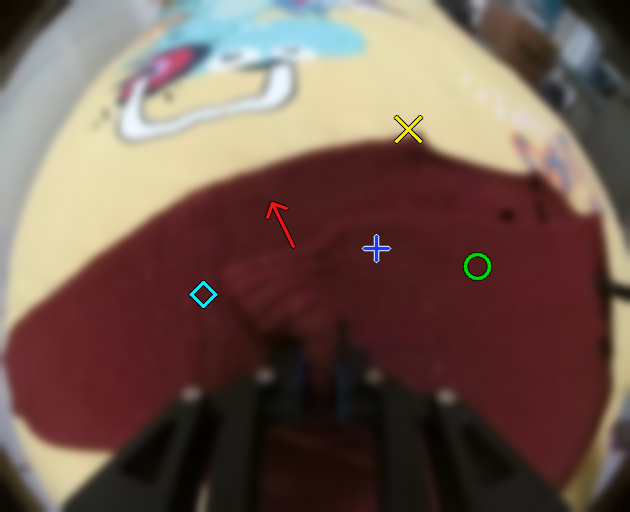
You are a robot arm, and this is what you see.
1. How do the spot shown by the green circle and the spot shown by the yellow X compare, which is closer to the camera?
spot shown by the green circle
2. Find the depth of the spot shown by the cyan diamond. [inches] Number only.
4.6
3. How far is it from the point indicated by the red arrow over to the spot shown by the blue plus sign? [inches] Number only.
2.5
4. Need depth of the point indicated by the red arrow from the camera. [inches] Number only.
5.3
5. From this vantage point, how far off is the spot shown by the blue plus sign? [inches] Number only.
5.1
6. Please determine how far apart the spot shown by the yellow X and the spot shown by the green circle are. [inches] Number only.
6.3
